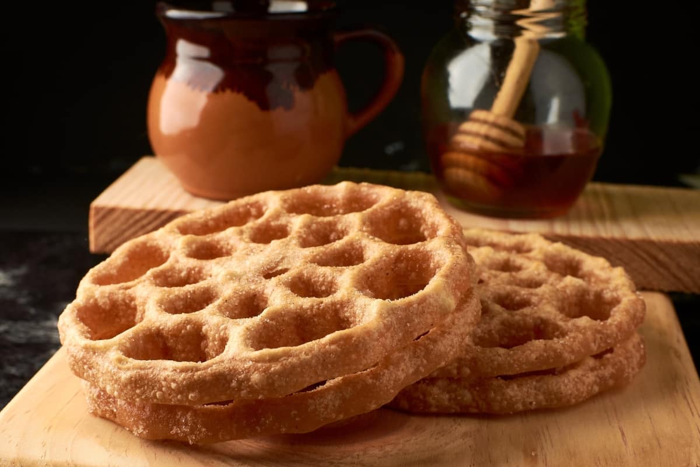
| the pitcher handle located at (x=388, y=81) width across (centimetres) | 2.9 |
| max dimension of the stacked pastry located at (x=272, y=312) (centimetres) | 11.4 |
| distance the stacked pastry located at (x=272, y=312) to the pitcher handle located at (x=388, y=81) (centimetres) | 19.7 |
